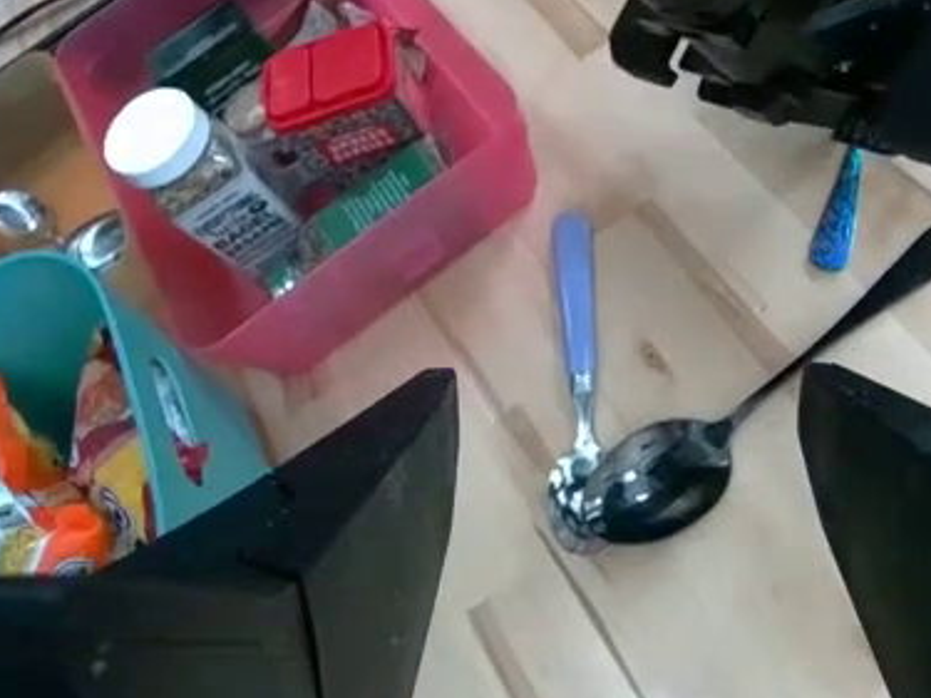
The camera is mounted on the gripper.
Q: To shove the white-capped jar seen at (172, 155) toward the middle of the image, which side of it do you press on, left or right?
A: Left
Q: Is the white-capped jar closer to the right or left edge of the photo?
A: Left
